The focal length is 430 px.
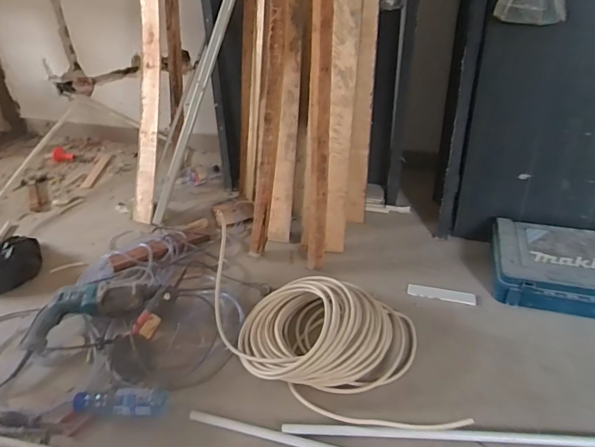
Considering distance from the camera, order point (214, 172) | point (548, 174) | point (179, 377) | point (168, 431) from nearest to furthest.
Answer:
point (168, 431) < point (179, 377) < point (548, 174) < point (214, 172)

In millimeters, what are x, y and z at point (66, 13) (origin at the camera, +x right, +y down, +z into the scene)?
(-1069, -969, 1968)

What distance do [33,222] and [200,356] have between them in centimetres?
103.1

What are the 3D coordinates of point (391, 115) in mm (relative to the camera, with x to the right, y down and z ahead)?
(350, -403, 1588)

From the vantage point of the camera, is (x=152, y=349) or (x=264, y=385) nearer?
(x=264, y=385)

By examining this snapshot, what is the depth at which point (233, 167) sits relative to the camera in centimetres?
181.1

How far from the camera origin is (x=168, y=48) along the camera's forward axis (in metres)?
1.669

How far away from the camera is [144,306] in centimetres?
126.7

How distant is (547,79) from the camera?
1.227m

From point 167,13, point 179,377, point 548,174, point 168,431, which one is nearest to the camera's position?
point 168,431

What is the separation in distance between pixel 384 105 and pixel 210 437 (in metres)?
1.216

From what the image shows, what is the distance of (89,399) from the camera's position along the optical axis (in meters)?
1.045

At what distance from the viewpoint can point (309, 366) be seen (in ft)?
3.461

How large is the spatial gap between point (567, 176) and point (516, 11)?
0.500 metres

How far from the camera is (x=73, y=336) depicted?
1243mm

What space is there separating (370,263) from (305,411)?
545mm

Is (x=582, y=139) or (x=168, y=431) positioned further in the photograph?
(x=582, y=139)

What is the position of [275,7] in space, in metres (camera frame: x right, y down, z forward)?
(-0.064, -0.621, 1.217)

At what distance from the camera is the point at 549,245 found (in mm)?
1260

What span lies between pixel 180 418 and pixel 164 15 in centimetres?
134.1

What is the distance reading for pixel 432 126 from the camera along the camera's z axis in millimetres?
1645

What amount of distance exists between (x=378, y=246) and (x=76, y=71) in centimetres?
173.6

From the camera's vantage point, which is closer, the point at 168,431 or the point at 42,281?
the point at 168,431
